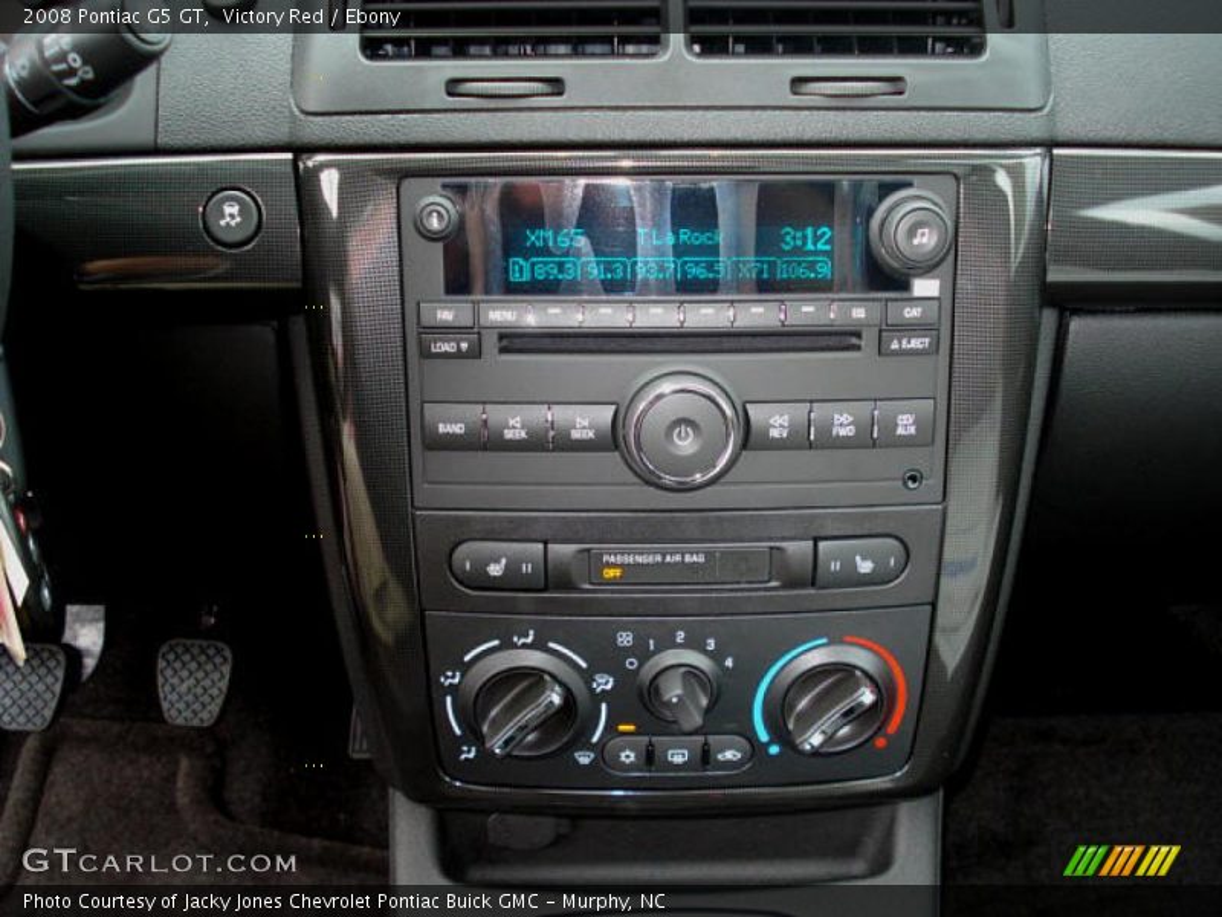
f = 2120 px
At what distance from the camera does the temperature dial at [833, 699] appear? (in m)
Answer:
The depth is 0.781 meters.
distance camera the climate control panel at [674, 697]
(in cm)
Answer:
It's 76.7 centimeters away.
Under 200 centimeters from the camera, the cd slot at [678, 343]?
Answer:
Yep.
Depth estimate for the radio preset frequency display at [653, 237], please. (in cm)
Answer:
About 73.2 centimeters from the camera.
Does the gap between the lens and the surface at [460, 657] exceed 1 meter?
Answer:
Nope.
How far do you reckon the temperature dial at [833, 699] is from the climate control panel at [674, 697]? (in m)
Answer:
I get 0.061 meters.
